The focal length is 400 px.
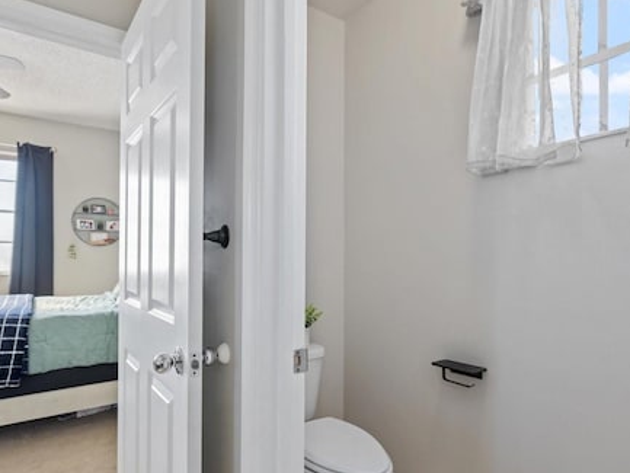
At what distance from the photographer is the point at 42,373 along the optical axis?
2.40 m

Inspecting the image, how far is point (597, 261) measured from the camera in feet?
4.38

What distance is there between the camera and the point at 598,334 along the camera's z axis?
1.32 m

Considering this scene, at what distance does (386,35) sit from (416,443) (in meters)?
1.94

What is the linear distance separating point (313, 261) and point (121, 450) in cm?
120

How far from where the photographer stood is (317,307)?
6.92 ft

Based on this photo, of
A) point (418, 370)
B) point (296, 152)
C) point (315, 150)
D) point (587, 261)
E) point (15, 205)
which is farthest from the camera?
point (15, 205)

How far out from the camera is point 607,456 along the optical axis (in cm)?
127

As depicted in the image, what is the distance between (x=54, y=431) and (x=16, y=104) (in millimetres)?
3333

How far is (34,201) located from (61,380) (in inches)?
108

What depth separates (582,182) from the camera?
1.38 meters

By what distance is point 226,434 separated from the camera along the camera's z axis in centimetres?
105

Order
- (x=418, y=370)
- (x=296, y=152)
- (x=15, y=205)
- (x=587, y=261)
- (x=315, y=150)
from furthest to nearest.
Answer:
(x=15, y=205) → (x=315, y=150) → (x=418, y=370) → (x=587, y=261) → (x=296, y=152)

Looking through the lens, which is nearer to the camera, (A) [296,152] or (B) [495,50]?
(A) [296,152]

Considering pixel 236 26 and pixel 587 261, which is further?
pixel 587 261

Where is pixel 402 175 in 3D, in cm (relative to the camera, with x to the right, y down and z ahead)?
(41, -28, 195)

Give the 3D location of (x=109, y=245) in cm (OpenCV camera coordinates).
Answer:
(-257, 12, 487)

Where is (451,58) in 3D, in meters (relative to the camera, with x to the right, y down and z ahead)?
(0.57, -0.74, 1.78)

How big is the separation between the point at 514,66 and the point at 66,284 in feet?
16.0

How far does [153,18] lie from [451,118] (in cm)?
120

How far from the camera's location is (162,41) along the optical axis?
45.7 inches

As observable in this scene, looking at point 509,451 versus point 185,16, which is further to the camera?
point 509,451

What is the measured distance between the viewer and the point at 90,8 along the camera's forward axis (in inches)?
60.5
